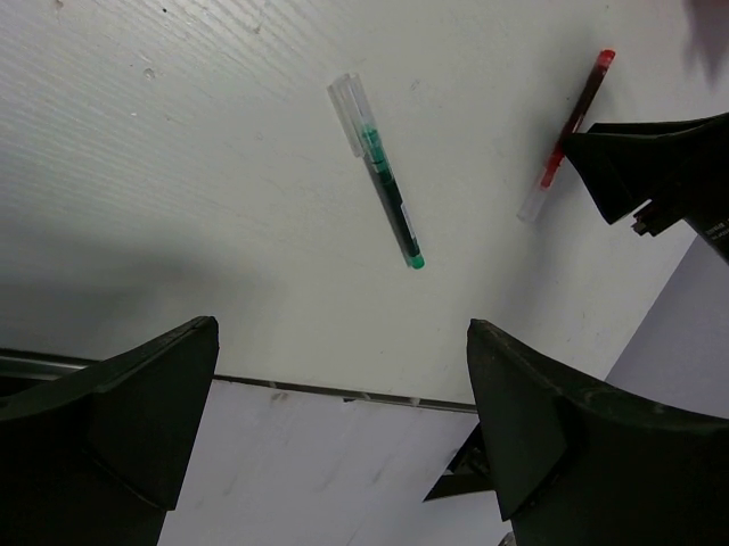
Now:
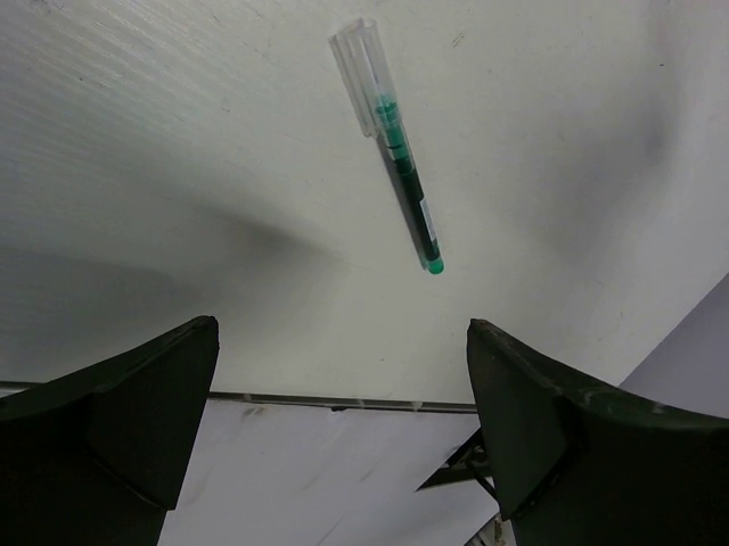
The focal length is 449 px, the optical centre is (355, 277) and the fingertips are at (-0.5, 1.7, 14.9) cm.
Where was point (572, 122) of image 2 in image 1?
[508, 142]
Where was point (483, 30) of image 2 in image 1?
[432, 77]
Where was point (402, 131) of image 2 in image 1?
[382, 150]
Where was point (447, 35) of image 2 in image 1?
[407, 82]
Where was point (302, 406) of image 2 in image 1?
[318, 394]
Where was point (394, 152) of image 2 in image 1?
[378, 167]
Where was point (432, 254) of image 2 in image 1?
[413, 250]
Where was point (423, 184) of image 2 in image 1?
[401, 191]
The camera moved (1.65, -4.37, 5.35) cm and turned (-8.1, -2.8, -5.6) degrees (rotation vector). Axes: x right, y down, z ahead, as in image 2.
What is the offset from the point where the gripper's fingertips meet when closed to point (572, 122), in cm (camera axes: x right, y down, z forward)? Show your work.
Match in image 1: (508, 142)
Lens distortion: small
With the camera's turn undone = (508, 142) rotated by (8.1, 2.8, 5.6) degrees = (559, 84)
Parallax in y = 84 - 122 = -38 px
Pixels from centre = 84 - 277 = -193 px
Depth = (focal length * move down - pixels from centre * move ahead) / parallax = (449 * (-4.37) - (-193) * 5.35) / (-38) = (-1962.13 - (-1032.55)) / (-38) = -929.58 / (-38) = 24.5 cm
Right of the camera ~ 12.0 cm
Down from the camera ~ -8.6 cm
From the fingertips = (right, down, depth) - fingertips = (12.0, -8.6, 24.5) - (-0.5, 1.7, 14.9) = (12.5, -10.3, 9.6) cm
Between the fingers? no
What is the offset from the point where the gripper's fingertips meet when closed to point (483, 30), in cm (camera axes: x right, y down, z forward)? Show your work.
Match in image 1: (432, 77)
Lens distortion: small
With the camera's turn undone = (432, 77) rotated by (8.1, 2.8, 5.6) degrees = (486, 3)
Parallax in y = 3 - 30 = -27 px
Pixels from centre = 3 - 277 = -274 px
Depth = (focal length * move down - pixels from centre * move ahead) / parallax = (449 * (-4.37) - (-274) * 5.35) / (-27) = (-1962.13 - (-1465.9)) / (-27) = -496.23 / (-27) = 18.4 cm
Right of the camera ~ 5.3 cm
Down from the camera ~ -10.3 cm
From the fingertips = (right, down, depth) - fingertips = (5.3, -10.3, 18.4) - (-0.5, 1.7, 14.9) = (5.8, -12.0, 3.5) cm
Between the fingers? no
